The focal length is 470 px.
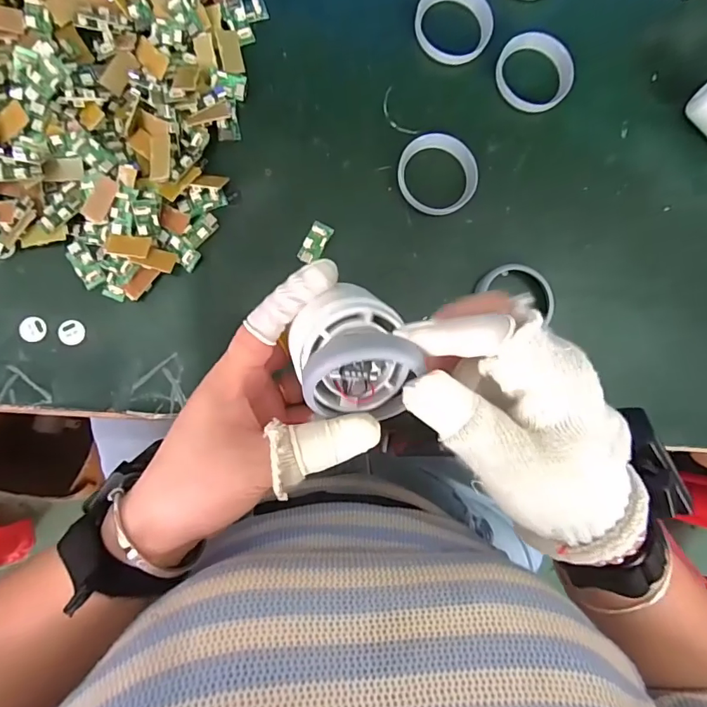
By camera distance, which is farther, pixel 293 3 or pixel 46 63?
pixel 293 3

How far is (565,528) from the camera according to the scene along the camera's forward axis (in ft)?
0.722

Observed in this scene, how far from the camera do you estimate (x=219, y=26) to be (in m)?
0.344

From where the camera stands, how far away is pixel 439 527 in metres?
0.338

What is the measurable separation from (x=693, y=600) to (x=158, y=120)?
0.458 metres

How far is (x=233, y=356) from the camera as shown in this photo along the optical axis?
0.240 metres

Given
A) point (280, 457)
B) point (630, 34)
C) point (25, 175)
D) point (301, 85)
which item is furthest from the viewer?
point (630, 34)

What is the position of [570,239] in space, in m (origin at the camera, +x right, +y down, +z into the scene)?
(0.169, -0.089, 0.370)

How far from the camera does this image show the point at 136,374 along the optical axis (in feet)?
1.072

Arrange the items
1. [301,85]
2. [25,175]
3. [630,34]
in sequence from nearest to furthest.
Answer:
[25,175], [301,85], [630,34]

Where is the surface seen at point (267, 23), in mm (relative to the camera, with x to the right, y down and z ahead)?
(-64, -247, 355)

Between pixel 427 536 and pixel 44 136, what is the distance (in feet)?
1.256

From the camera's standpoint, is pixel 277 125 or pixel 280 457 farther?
pixel 277 125

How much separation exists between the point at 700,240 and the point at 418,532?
32.6 centimetres

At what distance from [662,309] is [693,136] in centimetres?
14.8

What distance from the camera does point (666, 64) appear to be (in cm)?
39.9

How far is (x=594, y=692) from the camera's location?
0.197m

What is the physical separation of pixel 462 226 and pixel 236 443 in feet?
0.787

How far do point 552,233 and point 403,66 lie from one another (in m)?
0.175

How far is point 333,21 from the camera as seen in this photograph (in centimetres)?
36.7

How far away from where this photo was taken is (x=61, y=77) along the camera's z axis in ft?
1.060

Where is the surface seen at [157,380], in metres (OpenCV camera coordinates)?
(-0.134, 0.018, 0.323)

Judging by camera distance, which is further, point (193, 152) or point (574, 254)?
point (574, 254)
